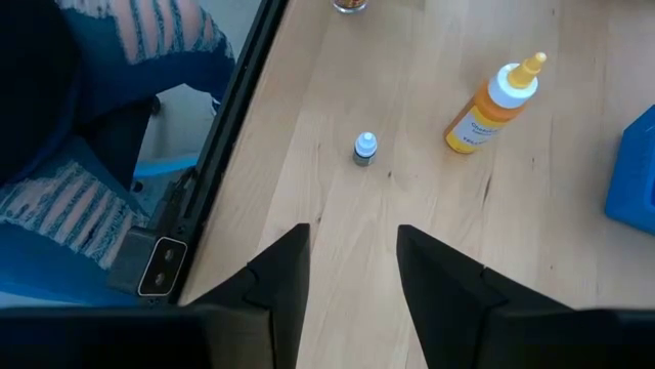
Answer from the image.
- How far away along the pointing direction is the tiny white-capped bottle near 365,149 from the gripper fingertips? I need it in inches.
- 6.7 in
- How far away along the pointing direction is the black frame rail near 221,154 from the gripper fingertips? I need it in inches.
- 8.0 in
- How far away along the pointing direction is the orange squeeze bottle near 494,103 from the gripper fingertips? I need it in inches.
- 5.5 in
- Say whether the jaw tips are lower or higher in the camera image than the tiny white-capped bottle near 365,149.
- lower
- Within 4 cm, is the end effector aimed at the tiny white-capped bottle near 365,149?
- yes
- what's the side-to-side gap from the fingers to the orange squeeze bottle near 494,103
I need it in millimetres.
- 107 mm right
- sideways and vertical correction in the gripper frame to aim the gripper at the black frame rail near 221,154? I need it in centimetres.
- 10.8 cm left / 2.8 cm down
